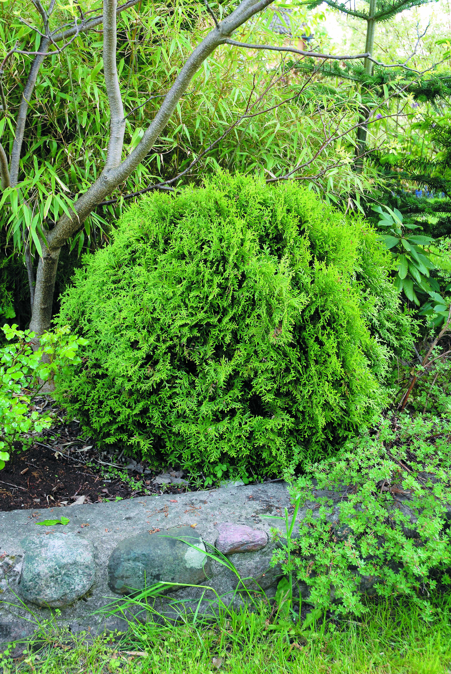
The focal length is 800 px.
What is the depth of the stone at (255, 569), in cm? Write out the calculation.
Opposite edges: (231, 562), (274, 548)
Actual size ≈ 13.1 cm
Apparent size = √((274 - 231)² + (562 - 548)²) = 45 px
Distance = focal length × actual size / apparent size = 800 × 13.1 / 45 = 232.9 cm
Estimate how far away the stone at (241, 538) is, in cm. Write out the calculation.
Opposite edges: (216, 538), (267, 543)
Actual size ≈ 15.1 cm
Apparent size = √((267 - 216)² + (543 - 538)²) = 51 px
Distance = focal length × actual size / apparent size = 800 × 15.1 / 51 = 236.9 cm
